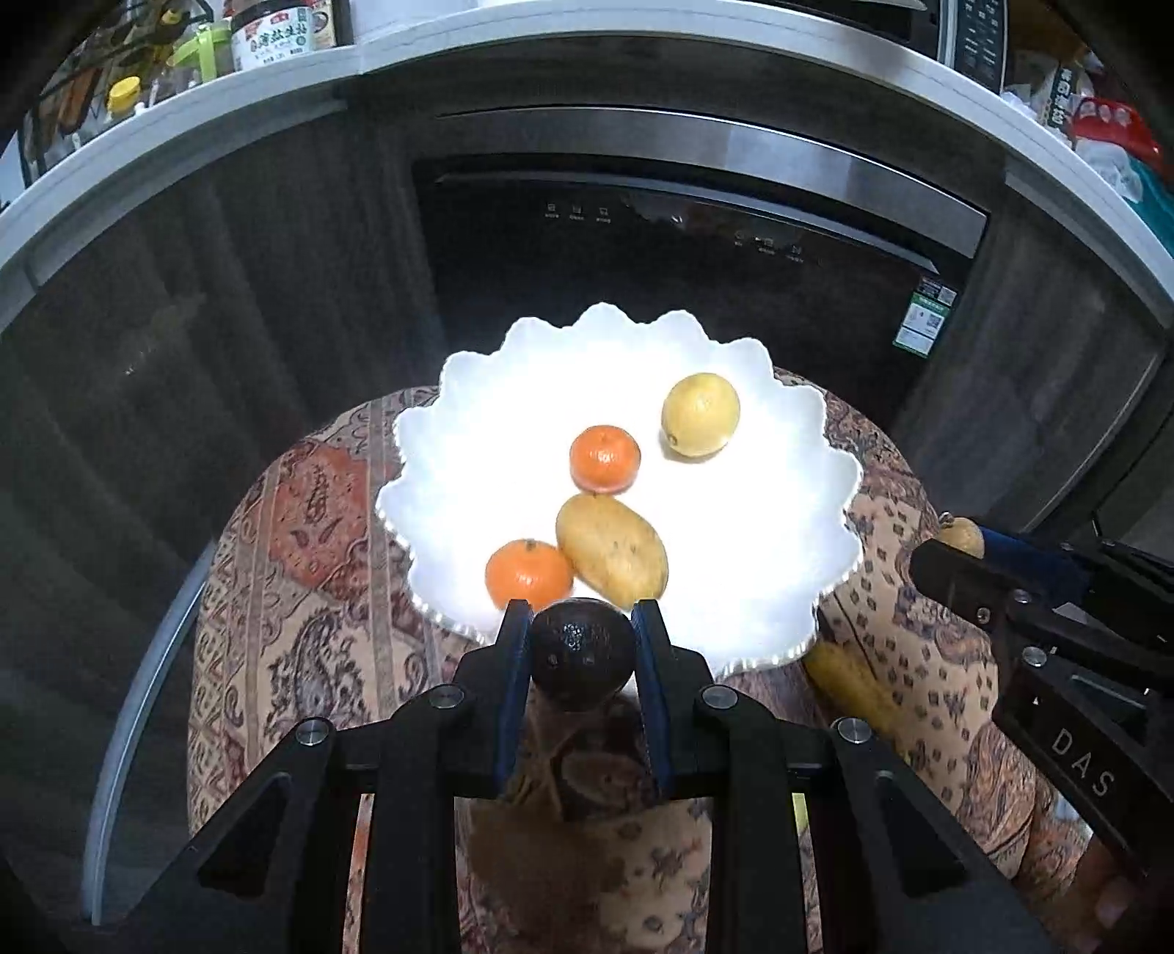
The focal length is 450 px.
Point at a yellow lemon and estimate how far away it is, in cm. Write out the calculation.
Location: (699, 415)
Edge pixels: (665, 398), (734, 433)
Span in pixels = sqrt((734 - 665)**2 + (433 - 398)**2) = 77 px
Physical span ~ 5.3 cm
Distance = focal length * physical span / span in pixels = 450 * 5.3 / 77 = 31.0 cm
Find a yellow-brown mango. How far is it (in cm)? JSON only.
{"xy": [613, 551], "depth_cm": 24.2}
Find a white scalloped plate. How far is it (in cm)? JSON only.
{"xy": [778, 558], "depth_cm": 25.7}
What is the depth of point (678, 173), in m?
0.33
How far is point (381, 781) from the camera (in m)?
0.05
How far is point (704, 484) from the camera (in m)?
0.31
